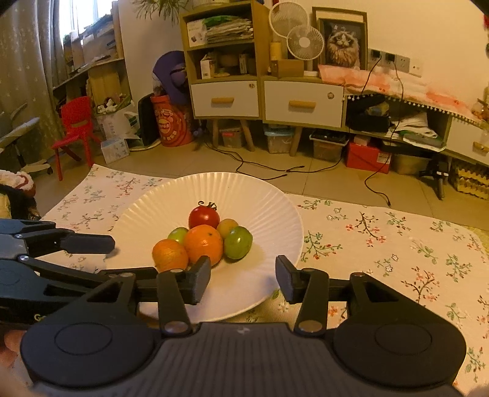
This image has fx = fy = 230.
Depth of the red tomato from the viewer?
That's 0.25 meters.
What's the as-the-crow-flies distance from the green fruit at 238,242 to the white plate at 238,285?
Roughly 0.04 meters.
